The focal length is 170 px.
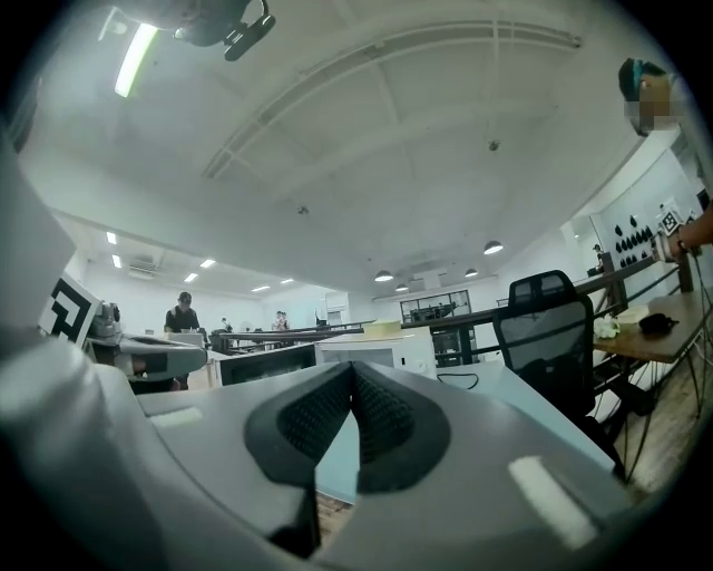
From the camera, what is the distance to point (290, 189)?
9.724 feet

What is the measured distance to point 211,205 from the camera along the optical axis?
2.248 m

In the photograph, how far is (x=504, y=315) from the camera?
738 mm

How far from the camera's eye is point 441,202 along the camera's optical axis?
3.519 m

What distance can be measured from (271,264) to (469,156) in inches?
175.77

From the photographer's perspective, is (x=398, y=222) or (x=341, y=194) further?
(x=398, y=222)

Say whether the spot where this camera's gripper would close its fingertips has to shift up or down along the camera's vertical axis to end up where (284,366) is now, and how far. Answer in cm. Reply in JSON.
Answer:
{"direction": "down", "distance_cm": 21.8}

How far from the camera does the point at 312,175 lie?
2.752 metres

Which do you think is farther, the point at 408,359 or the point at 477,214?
the point at 477,214

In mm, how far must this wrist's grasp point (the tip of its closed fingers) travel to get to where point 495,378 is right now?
851

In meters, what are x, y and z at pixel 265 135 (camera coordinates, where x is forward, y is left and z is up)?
(1.814, 1.270, 2.100)

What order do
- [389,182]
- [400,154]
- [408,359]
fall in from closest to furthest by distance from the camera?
[408,359] → [400,154] → [389,182]

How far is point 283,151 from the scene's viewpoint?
2153mm

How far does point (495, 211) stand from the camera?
3600 mm

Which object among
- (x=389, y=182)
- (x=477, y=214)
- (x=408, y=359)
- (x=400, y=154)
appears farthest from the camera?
(x=477, y=214)

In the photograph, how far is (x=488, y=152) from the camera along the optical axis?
214.7 cm

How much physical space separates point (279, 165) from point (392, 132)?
1915 millimetres

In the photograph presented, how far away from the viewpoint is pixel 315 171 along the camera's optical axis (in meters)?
2.660

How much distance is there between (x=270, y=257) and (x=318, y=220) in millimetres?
1469

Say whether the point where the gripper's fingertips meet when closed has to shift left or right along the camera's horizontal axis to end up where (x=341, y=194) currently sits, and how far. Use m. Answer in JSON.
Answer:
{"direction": "left", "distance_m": 0.254}

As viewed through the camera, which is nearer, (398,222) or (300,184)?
(300,184)

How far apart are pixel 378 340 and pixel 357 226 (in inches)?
161.38

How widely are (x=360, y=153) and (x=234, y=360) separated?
3127 millimetres

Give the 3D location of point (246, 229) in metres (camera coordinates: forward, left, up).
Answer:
(2.859, 2.060, 1.004)

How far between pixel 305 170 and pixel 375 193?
148.8 cm

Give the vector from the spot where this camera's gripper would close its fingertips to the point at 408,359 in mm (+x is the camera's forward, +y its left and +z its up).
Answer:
(379, -176, -190)

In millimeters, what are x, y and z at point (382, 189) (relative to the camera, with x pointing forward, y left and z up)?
(3197, -587, 1898)
